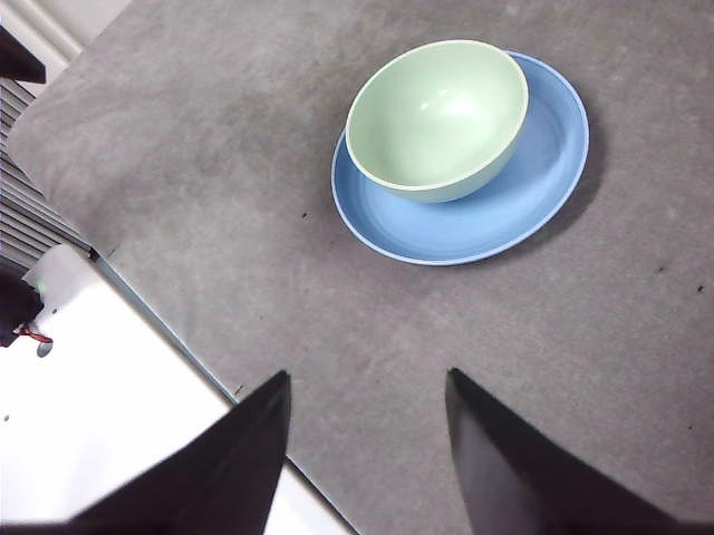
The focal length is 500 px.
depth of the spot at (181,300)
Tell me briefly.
Looks like 45.1 centimeters.
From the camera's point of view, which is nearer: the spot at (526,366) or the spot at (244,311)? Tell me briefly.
The spot at (526,366) is closer to the camera.
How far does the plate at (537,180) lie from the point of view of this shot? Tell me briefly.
About 37.9 centimeters from the camera.
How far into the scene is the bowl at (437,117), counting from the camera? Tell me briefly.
The depth is 41.9 centimeters.
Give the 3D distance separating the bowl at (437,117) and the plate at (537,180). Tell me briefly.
9.9 centimeters or so.
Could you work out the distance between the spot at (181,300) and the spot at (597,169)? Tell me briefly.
Looks like 35.9 centimeters.
